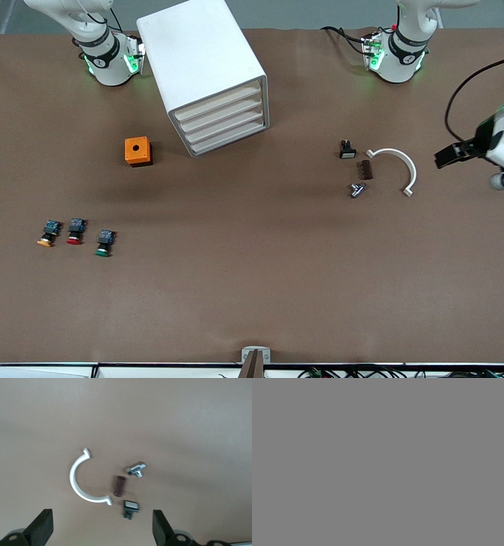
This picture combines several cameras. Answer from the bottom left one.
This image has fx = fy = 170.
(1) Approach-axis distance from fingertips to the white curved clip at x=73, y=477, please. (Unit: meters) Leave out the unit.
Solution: 0.368
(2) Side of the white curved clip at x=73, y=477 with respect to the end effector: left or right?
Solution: left
